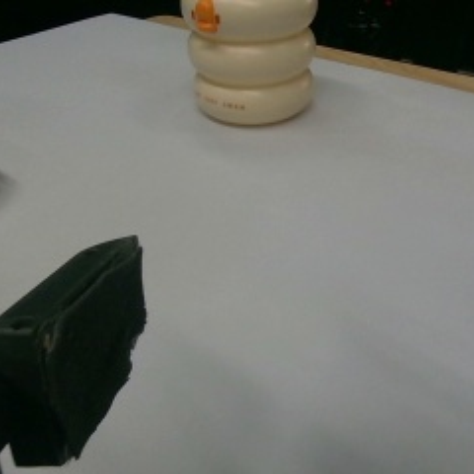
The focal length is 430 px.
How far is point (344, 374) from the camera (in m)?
0.178
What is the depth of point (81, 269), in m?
0.076
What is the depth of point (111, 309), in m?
0.077
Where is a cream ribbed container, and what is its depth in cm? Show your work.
Position in the image: (253, 40)
Endpoints: (192, 62), (309, 62)
Size in pixels = 309 - 192 = 117 px
True size ≈ 8.9 cm
Distance = focal length * true size / size in pixels = 430 * 8.9 / 117 = 32.7 cm
